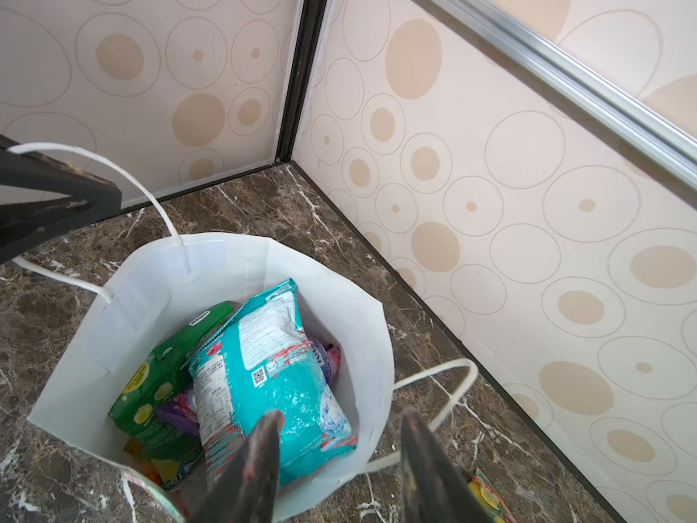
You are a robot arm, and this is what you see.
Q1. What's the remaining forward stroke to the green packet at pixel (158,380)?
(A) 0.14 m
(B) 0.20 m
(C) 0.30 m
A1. (A)

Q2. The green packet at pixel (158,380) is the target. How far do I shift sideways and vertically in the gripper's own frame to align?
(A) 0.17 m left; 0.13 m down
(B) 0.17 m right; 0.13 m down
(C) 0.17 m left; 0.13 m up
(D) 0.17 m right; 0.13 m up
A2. (A)

